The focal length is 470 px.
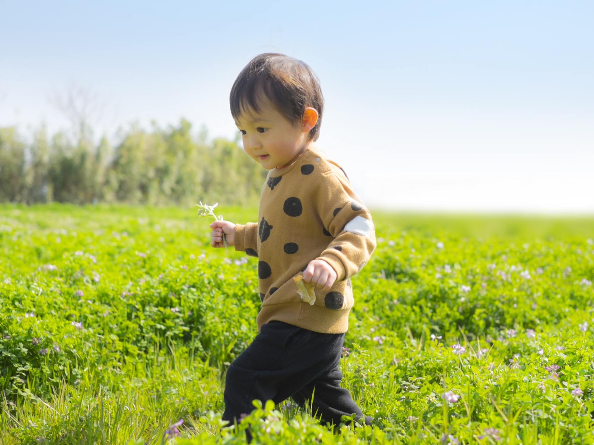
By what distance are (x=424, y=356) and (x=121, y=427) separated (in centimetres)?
174

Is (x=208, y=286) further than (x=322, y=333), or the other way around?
(x=208, y=286)

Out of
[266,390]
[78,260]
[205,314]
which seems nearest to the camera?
[266,390]

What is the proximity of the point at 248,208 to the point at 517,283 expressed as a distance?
1846 centimetres

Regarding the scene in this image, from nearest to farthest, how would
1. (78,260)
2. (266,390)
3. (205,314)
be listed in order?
1. (266,390)
2. (205,314)
3. (78,260)

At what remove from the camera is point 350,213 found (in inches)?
83.9

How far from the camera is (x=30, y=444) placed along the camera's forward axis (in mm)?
2355

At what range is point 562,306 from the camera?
4.30 meters

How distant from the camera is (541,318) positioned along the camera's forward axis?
13.6 feet

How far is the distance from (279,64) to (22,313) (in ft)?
7.56

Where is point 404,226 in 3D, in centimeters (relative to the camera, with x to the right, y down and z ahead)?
(196, 8, 856)

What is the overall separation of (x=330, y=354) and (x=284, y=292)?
1.23 ft

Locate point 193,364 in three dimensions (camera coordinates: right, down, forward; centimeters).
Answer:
(-70, 95, 313)

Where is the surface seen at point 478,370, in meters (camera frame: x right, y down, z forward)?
(0.93, 0.76, 2.43)

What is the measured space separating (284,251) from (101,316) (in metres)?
1.72

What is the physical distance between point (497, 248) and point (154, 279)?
4752 mm

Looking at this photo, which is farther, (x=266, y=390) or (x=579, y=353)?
(x=579, y=353)

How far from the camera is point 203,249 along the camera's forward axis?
20.3 ft

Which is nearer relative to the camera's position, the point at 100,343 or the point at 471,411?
the point at 471,411

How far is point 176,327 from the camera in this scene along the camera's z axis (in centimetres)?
338

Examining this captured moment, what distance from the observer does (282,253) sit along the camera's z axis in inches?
89.5

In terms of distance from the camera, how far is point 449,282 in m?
4.34

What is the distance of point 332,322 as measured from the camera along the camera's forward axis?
7.19 feet
